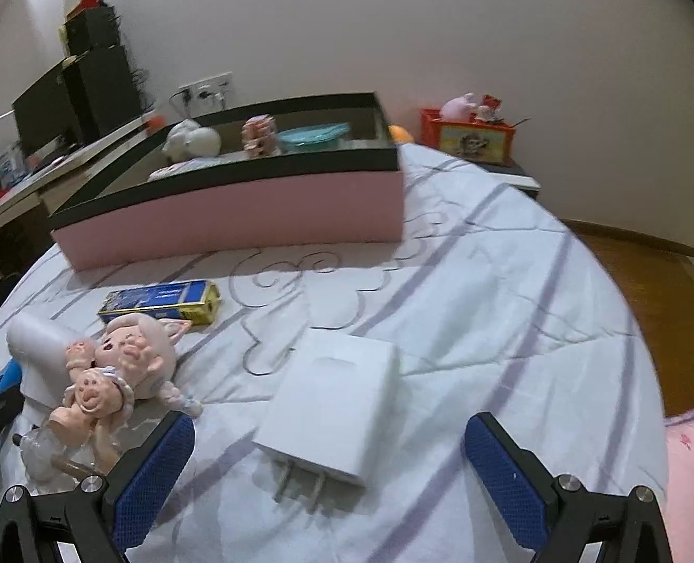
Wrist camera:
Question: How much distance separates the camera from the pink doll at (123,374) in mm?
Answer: about 95 mm

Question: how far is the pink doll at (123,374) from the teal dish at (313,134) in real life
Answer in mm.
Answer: about 247 mm

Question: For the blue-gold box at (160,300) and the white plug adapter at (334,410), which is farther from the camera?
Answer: the blue-gold box

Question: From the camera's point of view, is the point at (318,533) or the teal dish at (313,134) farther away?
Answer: the teal dish at (313,134)

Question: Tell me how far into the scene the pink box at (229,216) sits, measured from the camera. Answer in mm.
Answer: about 191 mm

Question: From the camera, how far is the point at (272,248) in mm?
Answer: about 203 mm

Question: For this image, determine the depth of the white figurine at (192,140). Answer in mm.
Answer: about 323 mm

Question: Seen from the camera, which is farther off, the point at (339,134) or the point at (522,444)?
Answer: the point at (339,134)

